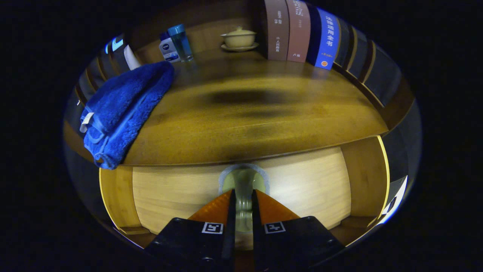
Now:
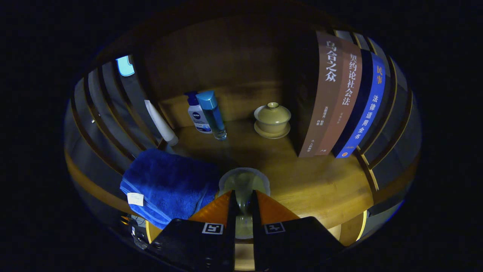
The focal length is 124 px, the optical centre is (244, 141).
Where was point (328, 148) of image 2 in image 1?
[301, 53]
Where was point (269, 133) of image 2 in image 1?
[235, 44]
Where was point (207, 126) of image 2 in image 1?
[175, 53]
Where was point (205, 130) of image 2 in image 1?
[173, 58]
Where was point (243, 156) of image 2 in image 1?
[206, 65]
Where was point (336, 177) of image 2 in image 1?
[320, 79]
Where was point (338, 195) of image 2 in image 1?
[330, 94]
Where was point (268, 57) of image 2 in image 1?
[235, 4]
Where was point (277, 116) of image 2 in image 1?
[242, 31]
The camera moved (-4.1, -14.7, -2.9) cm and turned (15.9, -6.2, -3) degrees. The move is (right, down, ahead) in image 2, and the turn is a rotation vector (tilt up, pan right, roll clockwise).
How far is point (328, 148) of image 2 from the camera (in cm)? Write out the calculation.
In image 1: (301, 53)
Lens distortion: too large to triangulate
Estimated depth ≈ 20.9 cm
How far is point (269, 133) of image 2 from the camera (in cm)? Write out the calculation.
In image 1: (235, 44)
Lens distortion: too large to triangulate
Estimated depth ≈ 26.7 cm
